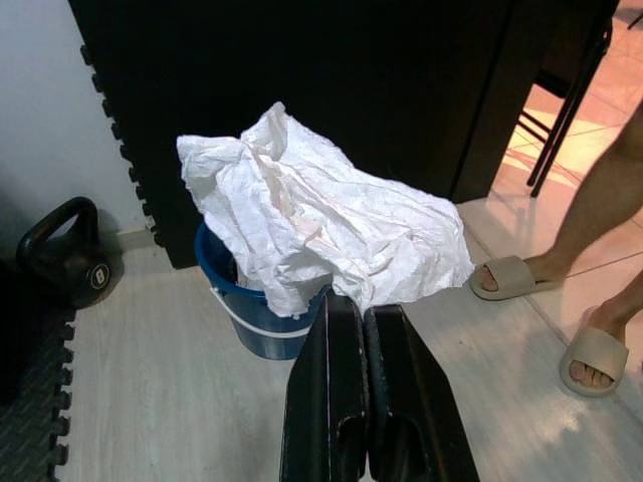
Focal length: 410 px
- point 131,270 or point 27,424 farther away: Point 131,270.
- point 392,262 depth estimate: 4.2 inches.
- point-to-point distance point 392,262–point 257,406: 31.9 inches.
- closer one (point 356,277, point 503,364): Point 356,277.
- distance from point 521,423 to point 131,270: 38.6 inches.
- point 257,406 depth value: 32.6 inches.
